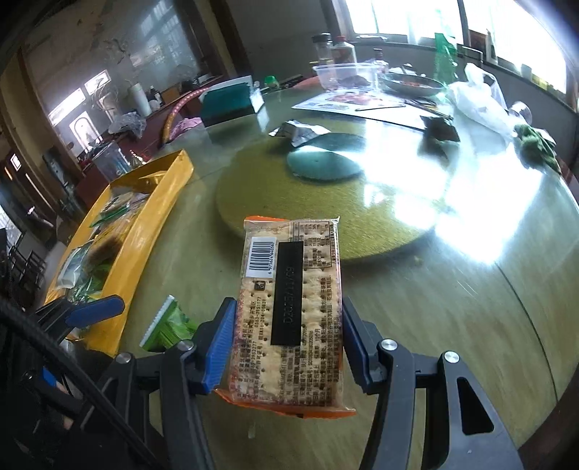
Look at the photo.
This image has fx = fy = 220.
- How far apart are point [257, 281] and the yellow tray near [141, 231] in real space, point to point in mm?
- 182 millimeters
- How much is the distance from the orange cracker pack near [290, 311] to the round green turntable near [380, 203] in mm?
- 159 millimeters
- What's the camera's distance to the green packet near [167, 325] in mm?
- 150 millimeters
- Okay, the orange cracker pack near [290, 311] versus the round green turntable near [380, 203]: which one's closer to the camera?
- the orange cracker pack
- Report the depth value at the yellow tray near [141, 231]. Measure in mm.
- 214 millimeters
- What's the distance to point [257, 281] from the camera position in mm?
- 116 millimeters
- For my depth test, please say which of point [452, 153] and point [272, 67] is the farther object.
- point [272, 67]
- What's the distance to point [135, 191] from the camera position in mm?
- 285 millimeters
